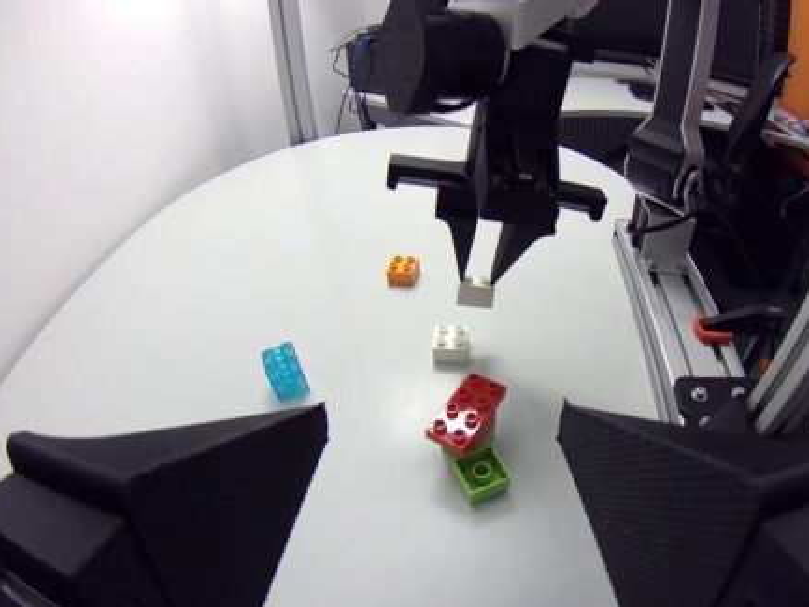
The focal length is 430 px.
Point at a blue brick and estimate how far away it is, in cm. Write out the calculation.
Position in the image: (279, 357)
Opposite edges: (274, 348), (293, 397)
Apparent span = sqrt((293 - 274)**2 + (397 - 348)**2) = 53 px
Actual span ~ 4.7 cm
Depth = focal length * actual span / apparent span = 430 * 4.7 / 53 = 38.1 cm
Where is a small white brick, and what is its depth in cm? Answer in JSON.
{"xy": [449, 344], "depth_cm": 38.6}
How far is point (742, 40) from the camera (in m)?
1.23
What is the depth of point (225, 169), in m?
1.00
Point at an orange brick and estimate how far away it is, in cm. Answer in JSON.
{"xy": [404, 264], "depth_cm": 49.0}
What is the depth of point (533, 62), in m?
0.22
